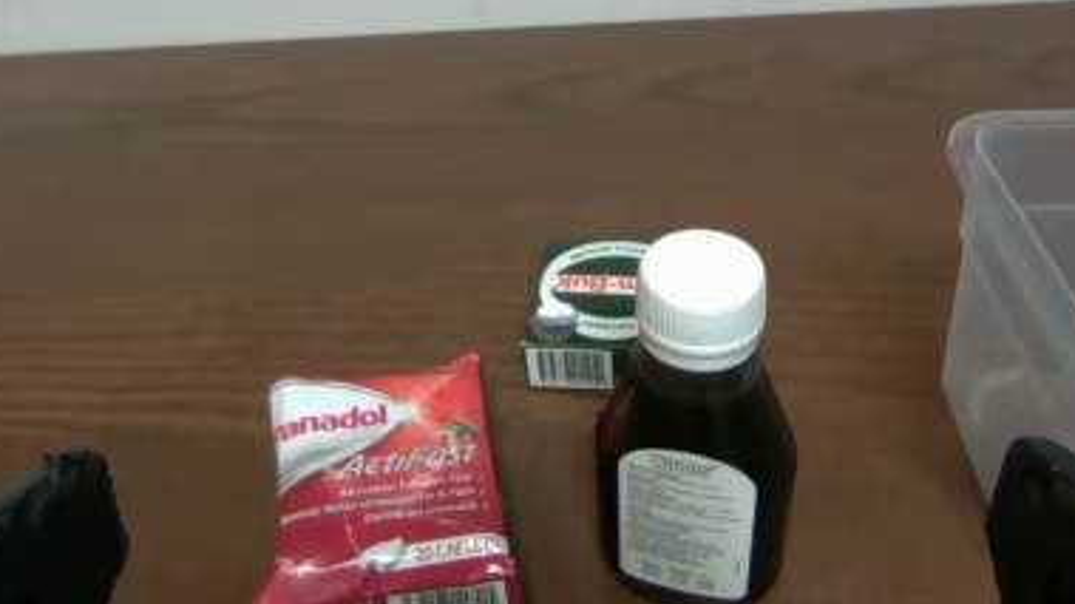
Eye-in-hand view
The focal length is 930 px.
The white cap near (704,267) has a width of 2.9 cm.
The distance of the white cap near (704,267) from the small green box near (577,344) is about 12.0 cm.
The red Panadol pack near (390,588) has a depth from the camera of 23.7 cm.
Between the white cap near (704,267) and the small green box near (577,344), the object deeper in the scene is the small green box.
